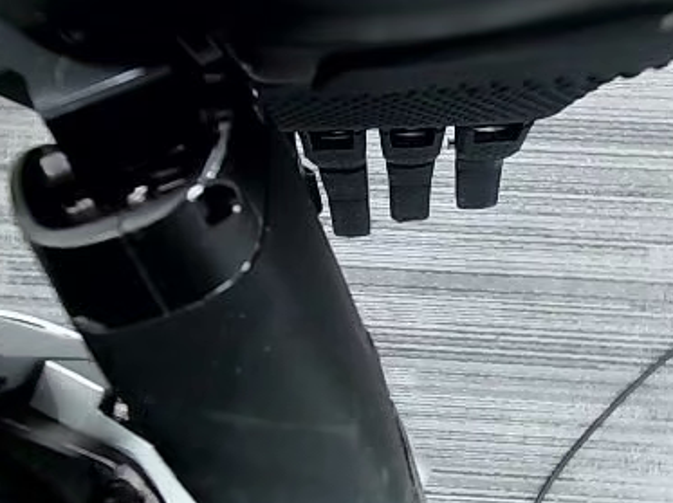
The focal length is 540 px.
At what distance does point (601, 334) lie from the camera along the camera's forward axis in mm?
600

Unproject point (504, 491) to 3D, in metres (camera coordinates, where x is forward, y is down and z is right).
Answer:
(0.589, 0.264, 0.185)

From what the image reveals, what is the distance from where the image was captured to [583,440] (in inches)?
23.15

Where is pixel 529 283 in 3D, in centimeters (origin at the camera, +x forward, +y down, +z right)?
(61.1, 3.7, 22.0)

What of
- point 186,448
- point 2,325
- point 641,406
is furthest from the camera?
point 641,406

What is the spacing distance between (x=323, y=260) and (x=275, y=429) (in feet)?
0.099

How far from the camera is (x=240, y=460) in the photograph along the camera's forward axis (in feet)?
0.309

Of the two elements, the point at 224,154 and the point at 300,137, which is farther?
the point at 300,137

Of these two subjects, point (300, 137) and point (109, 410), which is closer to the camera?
point (300, 137)

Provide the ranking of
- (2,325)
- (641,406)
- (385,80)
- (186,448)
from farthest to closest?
(641,406) > (2,325) > (186,448) > (385,80)

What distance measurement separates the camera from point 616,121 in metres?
0.624

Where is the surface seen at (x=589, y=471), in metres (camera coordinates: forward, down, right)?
(0.584, 0.241, 0.276)

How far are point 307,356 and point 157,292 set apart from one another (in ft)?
0.089

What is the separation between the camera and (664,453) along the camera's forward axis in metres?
0.580

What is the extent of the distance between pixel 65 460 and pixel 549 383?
1.849ft

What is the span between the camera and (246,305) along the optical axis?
0.077 meters

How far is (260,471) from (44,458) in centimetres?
6.5

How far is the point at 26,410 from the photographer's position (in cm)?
13.1

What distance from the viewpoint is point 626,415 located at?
23.14 inches

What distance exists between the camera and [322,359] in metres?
0.090

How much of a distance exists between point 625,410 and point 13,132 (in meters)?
0.771

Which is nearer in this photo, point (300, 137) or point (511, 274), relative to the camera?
point (300, 137)
